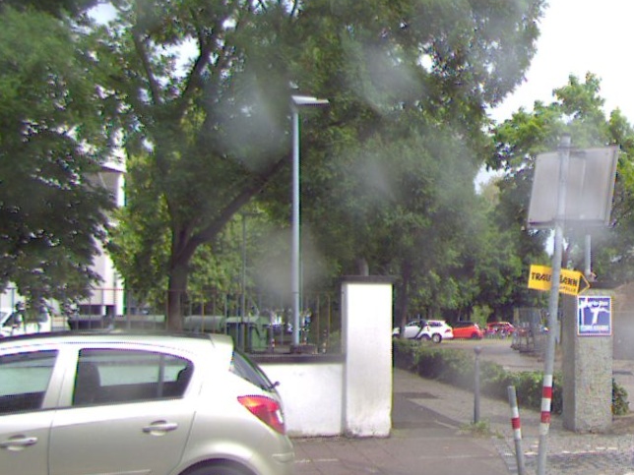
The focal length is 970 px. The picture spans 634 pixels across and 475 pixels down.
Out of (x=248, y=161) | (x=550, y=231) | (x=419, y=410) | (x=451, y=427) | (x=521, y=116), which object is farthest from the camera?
(x=521, y=116)

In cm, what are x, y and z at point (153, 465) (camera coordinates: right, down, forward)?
(-106, 147, 671)

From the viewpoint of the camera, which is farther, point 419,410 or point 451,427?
point 419,410

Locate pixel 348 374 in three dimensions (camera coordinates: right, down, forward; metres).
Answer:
(0.42, 1.61, 11.90)

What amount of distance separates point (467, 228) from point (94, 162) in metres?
8.36

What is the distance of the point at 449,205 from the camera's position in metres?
19.6

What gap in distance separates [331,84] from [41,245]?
6104 millimetres

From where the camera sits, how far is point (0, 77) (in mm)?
16937

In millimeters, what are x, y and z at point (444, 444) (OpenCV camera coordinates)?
(1471, 2289, 10998)

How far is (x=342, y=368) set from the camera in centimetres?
1193

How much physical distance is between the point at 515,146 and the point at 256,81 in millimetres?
24958

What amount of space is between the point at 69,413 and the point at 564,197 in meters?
4.34

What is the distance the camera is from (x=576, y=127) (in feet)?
130

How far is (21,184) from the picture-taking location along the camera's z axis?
18353mm

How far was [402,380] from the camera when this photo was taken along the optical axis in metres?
19.1

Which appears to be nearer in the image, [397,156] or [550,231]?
[550,231]

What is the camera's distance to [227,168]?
72.6 feet

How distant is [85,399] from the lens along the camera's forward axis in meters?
6.73

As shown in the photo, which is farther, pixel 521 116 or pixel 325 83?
pixel 521 116

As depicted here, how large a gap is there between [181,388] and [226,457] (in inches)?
21.6

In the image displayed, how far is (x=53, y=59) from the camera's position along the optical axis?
16735 millimetres

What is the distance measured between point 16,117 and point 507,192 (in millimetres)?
27945

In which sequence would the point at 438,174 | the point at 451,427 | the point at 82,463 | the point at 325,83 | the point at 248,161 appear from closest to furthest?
the point at 82,463, the point at 451,427, the point at 325,83, the point at 248,161, the point at 438,174
